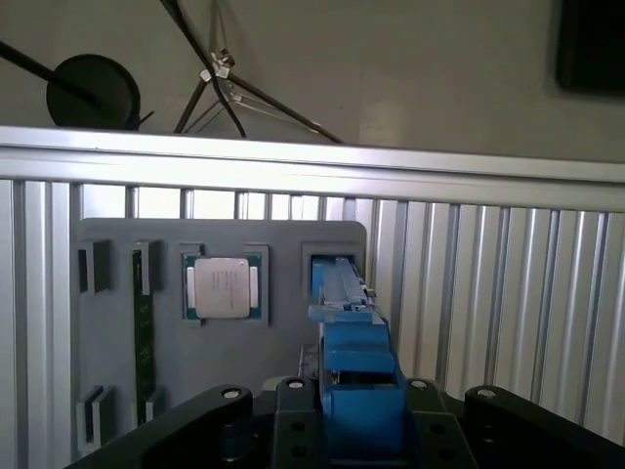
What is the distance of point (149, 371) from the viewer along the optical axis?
0.273 m

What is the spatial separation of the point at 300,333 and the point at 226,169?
0.132m

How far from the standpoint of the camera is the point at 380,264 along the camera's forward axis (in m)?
0.298

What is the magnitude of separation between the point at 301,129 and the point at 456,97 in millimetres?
464

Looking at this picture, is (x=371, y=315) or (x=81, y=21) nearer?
(x=371, y=315)

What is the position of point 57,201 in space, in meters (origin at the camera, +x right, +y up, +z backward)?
(-0.184, 0.027, -0.276)

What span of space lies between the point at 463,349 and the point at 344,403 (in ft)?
0.772

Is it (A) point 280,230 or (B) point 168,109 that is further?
(B) point 168,109

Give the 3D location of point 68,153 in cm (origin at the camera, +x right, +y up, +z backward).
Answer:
(-17.5, 6.2, -27.6)

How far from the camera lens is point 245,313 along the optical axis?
27.2cm

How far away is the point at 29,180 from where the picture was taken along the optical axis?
0.904 ft

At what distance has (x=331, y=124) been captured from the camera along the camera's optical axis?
3.572 ft

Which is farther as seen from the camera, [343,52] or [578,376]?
[343,52]

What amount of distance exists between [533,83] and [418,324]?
1.136 metres

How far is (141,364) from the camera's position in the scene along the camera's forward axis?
26.4 centimetres

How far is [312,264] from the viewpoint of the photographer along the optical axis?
252 mm

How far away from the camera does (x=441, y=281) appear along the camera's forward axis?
0.303 m
